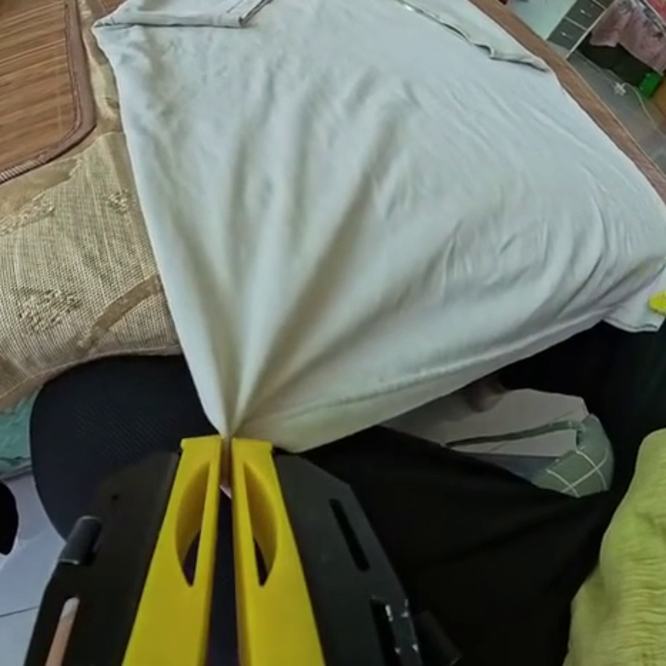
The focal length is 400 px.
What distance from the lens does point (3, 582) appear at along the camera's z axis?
0.47 metres

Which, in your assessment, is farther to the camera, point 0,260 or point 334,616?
point 0,260

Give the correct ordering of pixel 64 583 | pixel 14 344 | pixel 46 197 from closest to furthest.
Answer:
pixel 64 583, pixel 14 344, pixel 46 197

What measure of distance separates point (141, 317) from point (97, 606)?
0.510 feet

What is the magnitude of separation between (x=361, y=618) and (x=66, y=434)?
18.6 cm

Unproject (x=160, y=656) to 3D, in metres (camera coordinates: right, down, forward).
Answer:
(-0.026, 0.052, 0.047)

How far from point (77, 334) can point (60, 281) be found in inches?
1.10

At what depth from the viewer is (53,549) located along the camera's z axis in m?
0.53

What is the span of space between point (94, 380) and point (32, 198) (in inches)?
4.58

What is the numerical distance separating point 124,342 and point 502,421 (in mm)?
919

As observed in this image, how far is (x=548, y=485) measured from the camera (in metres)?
0.34

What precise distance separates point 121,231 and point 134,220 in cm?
1.1

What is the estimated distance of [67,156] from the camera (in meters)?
0.22

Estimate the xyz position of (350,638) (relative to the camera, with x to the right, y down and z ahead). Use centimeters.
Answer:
(0.6, 5.3, 5.9)

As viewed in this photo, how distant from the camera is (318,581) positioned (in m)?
0.07

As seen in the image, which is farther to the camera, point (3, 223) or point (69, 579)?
point (3, 223)

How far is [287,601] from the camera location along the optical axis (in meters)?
0.06

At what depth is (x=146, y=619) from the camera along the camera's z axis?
5.2 cm

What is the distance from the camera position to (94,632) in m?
0.05

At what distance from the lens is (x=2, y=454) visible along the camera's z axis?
0.834ft

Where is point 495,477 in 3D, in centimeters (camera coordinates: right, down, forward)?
(11.1, 8.6, 25.0)

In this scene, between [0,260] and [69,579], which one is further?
[0,260]

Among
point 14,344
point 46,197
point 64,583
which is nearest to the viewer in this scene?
point 64,583
